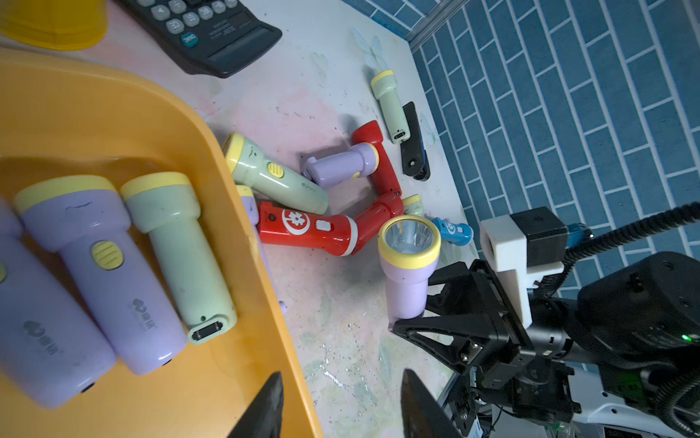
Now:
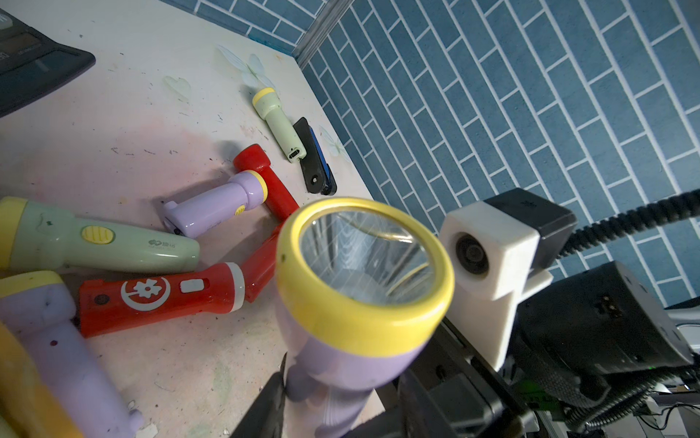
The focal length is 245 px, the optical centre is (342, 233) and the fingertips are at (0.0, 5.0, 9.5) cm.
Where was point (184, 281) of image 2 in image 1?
[318, 220]
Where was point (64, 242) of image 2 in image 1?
[258, 170]
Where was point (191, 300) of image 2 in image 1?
[320, 236]
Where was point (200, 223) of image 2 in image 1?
[329, 180]
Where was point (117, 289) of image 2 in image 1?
[280, 213]
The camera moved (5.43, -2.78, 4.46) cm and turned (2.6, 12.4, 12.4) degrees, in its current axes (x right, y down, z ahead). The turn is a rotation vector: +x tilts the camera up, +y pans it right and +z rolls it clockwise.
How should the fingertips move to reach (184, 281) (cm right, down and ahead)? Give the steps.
In image 1: (318, 220)
Lens distortion: small
Without the rotation = (318, 220) rotated by (-2.6, -12.4, -12.4) degrees = (262, 242)
Disparity in x = 262 − 184 = 78 px
Pixels from centre = 262 − 342 = -80 px
Depth = (focal length × move right − pixels from centre × move ahead) ÷ disparity = (245 × 5.43 − (-80) × 4.46) ÷ 78 = (1330.35 − (-356.8)) ÷ 78 = 1687.15 ÷ 78 = 21.6 cm
Right of the camera ≈ -13.9 cm
Down from the camera ≈ 3.9 cm
Offset = (right, down, depth) − fingertips = (-13.9, 3.9, 21.6) − (0.0, 5.0, 9.5) = (-13.9, -1.1, 12.1) cm
Would closing now pinch that exact spot? no
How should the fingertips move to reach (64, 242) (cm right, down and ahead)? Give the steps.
In image 1: (258, 170)
Lens distortion: small
Without the rotation = (258, 170) rotated by (-2.6, -12.4, -12.4) degrees = (182, 203)
Disparity in x = 182 − 64 = 118 px
Pixels from centre = 182 − 342 = -160 px
Depth = (focal length × move right − pixels from centre × move ahead) ÷ disparity = (245 × 5.43 − (-160) × 4.46) ÷ 118 = (1330.35 − (-713.6)) ÷ 118 = 2043.95 ÷ 118 = 17.3 cm
Right of the camera ≈ -19.7 cm
Down from the camera ≈ 0.5 cm
Offset = (right, down, depth) − fingertips = (-19.7, 0.5, 17.3) − (0.0, 5.0, 9.5) = (-19.7, -4.5, 7.8) cm
Would closing now pinch that exact spot? no
